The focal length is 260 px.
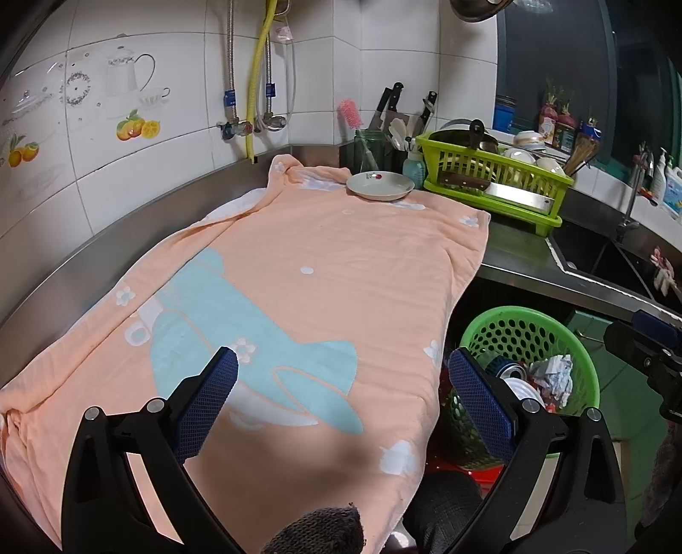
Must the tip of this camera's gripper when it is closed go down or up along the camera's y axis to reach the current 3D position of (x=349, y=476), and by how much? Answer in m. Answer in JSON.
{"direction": "down", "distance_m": 0.138}

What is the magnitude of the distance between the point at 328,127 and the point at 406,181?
28.8 centimetres

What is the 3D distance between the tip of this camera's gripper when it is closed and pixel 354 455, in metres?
0.141

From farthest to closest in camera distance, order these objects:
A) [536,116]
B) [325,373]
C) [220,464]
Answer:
1. [536,116]
2. [325,373]
3. [220,464]

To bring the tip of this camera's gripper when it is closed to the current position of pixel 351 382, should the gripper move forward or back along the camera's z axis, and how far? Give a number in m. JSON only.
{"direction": "forward", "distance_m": 0.127}

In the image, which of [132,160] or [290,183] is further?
[290,183]

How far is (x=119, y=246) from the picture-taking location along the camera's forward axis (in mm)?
343

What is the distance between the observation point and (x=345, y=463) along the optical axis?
18.8cm

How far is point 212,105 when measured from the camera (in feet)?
1.490

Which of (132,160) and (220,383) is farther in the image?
(132,160)

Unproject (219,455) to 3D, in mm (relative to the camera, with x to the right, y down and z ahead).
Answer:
(-116, 169, 183)

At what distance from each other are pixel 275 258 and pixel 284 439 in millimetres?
303

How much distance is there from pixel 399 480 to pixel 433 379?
12.1 cm

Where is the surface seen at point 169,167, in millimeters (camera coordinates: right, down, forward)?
(-356, -222, 420)

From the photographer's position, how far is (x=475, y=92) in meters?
0.637

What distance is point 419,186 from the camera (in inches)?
27.45

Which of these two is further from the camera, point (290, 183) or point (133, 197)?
point (290, 183)

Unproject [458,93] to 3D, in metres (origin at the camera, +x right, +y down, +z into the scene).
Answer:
(0.385, -0.611, 0.664)

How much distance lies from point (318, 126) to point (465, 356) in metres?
0.802

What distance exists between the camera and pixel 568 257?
470 millimetres

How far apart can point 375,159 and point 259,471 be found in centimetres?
82.4

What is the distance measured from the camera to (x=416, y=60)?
64.5cm

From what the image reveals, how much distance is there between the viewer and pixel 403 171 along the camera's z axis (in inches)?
28.53

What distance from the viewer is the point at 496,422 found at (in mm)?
62

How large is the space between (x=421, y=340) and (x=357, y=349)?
7.8 cm

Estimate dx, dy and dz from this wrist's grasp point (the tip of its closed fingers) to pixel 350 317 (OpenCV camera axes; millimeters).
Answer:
(10, 19, 203)

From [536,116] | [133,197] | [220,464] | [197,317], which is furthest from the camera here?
[536,116]
